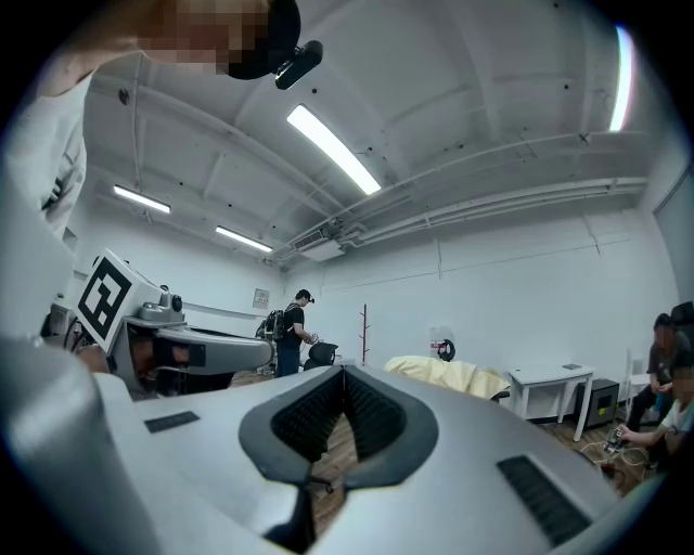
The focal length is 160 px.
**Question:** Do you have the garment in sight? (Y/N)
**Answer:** Y

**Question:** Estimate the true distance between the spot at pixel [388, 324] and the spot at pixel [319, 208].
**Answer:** 2.29 m

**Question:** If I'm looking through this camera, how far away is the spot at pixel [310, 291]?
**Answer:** 4.01 m

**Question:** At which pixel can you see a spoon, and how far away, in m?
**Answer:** Not visible

